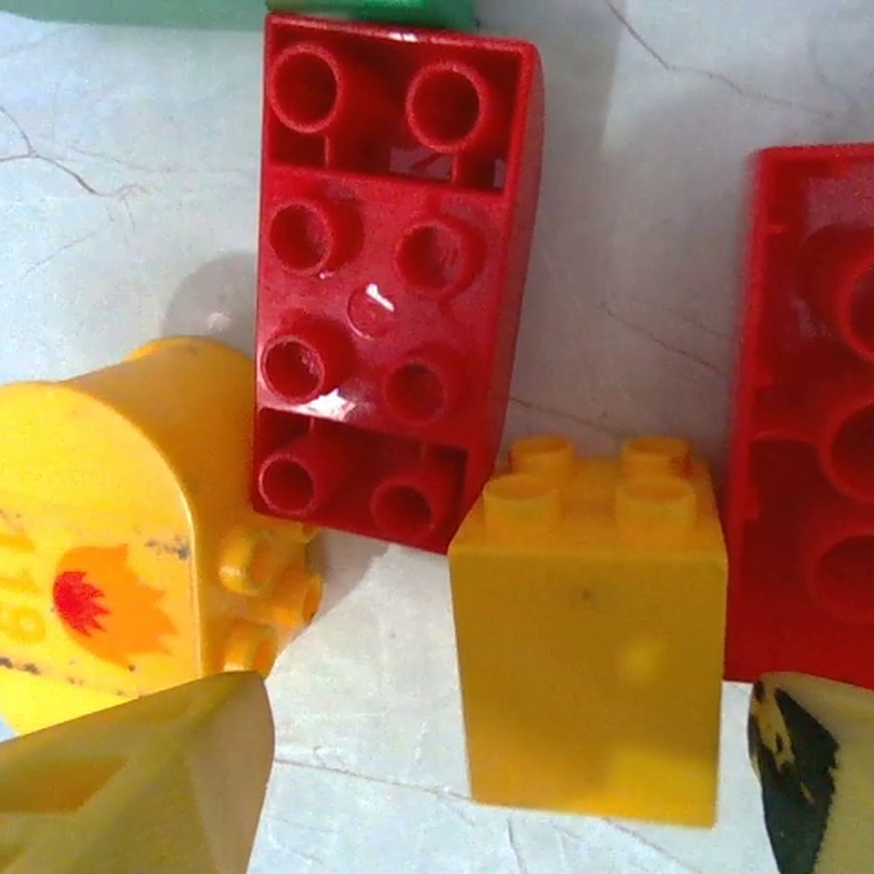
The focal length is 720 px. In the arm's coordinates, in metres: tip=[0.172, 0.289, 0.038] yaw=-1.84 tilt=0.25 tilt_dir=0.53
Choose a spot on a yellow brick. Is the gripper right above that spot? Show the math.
Yellow brick: at (590, 638)
Where the gripper would land: (511, 709)
Offset right in the picture ~ 0.011 m
Offset up in the picture ~ 0.014 m
Picture right, in the arm's axes = (cos(yaw), sin(yaw)) = (cos(-1.84), sin(-1.84)) = (-0.266, -0.964)
Picture up, in the arm's axes = (-sin(yaw), cos(yaw)) = (0.964, -0.266)
Move = offset right * picture right + offset up * picture up = 0.011 * (-0.266, -0.964) + 0.014 * (0.964, -0.266) = (0.011, -0.014) m
New position = tip + move = (0.172, 0.289) + (0.011, -0.014) = (0.183, 0.275) m
Distance to move = sqrt(0.011**2 + (-0.014)**2) = 0.018 m
Lined up (within 0.02 m)? 0.018 < 0.02, so yes
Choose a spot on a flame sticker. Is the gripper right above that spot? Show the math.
Flame sticker: at (119, 605)
Where the gripper would land: (511, 709)
Offset right in the picture ~ -0.053 m
Offset up in the picture ~ 0.011 m
Picture right, in the arm's axes = (cos(yaw), sin(yaw)) = (cos(-1.84), sin(-1.84)) = (-0.266, -0.964)
Picture up, in the arm's axes = (-sin(yaw), cos(yaw)) = (0.964, -0.266)
Move = offset right * picture right + offset up * picture up = -0.053 * (-0.266, -0.964) + 0.011 * (0.964, -0.266) = (0.025, 0.048) m
New position = tip + move = (0.172, 0.289) + (0.025, 0.048) = (0.197, 0.337) m
Distance to move = sqrt(0.025**2 + 0.048**2) = 0.054 m
Lined up (within 0.02 m)? 0.054 >= 0.02, so no
